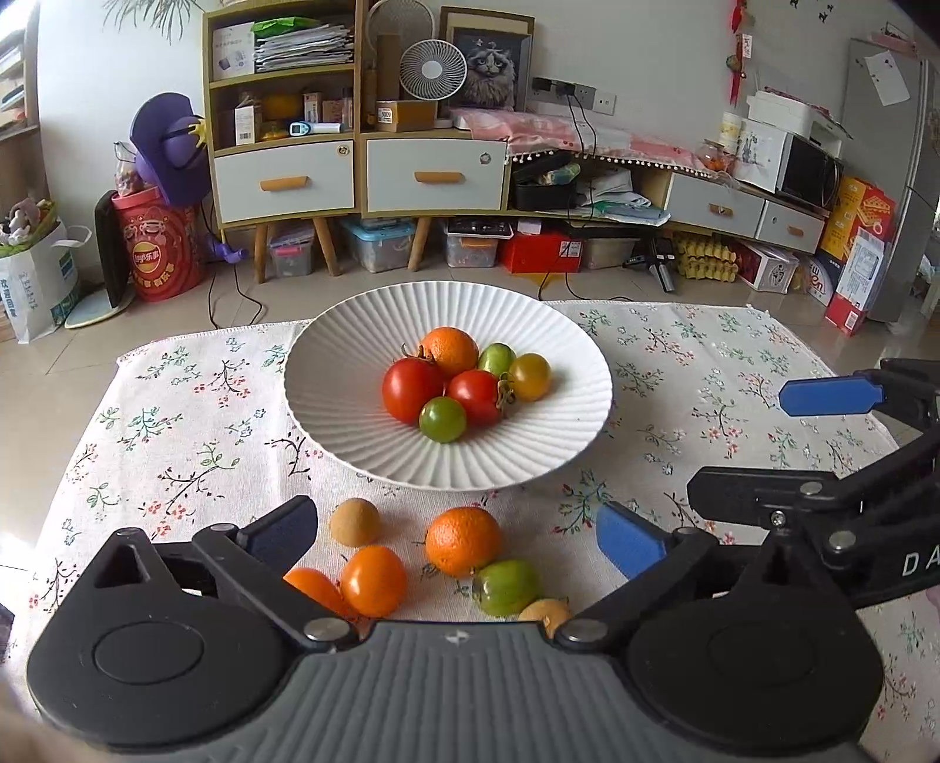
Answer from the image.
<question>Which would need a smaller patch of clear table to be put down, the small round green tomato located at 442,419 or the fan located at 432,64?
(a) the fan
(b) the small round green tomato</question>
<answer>b</answer>
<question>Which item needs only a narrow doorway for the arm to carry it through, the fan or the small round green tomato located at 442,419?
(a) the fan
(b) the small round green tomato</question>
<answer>b</answer>
